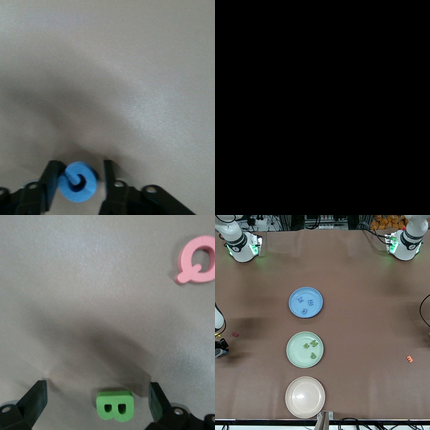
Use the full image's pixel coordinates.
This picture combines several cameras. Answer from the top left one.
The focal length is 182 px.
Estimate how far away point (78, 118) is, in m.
0.149
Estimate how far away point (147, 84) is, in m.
0.146
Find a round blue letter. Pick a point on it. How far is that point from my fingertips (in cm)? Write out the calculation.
Where the fingertips would meet: pixel (79, 169), depth: about 16.4 cm
Round blue letter: pixel (77, 181), depth: about 14.5 cm
Ahead = object depth - fingertip depth = 14.5 - 16.4 = -1.9 cm
Right of the fingertips: about 0.0 cm
Down from the fingertips: about 0.3 cm
Total distance = sqrt(ahead^2 + right^2 + down^2) = sqrt((-1.9)^2 + 0.0^2 + 0.3^2) = 1.9 cm
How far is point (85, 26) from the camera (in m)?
0.146
